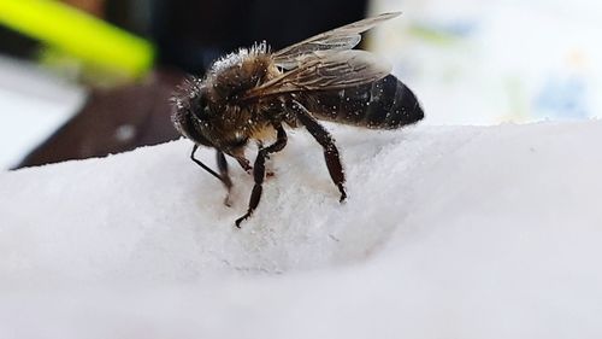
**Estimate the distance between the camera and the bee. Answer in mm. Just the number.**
83

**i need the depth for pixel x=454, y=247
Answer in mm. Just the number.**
61

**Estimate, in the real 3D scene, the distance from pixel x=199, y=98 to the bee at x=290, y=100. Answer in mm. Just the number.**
5

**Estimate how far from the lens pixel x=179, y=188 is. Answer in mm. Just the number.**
75

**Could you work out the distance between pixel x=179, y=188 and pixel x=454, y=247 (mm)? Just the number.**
18

